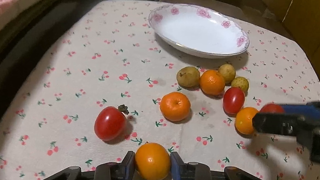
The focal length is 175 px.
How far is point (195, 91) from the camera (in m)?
0.230
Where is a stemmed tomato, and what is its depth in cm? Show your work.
Pixel: (110, 123)
Edge pixels: (107, 141), (114, 106)
Span in the image = sqrt((114 - 107)^2 + (141 - 106)^2) = 36 px
Actual span ≈ 3.7 cm
Distance = focal length * actual span / span in the image = 175 * 3.7 / 36 = 18.0 cm
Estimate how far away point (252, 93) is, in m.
0.238
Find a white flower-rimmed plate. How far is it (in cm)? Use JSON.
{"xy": [243, 40], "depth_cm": 26.8}
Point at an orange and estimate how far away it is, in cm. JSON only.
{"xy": [152, 161], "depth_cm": 13.8}
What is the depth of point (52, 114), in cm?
19.4
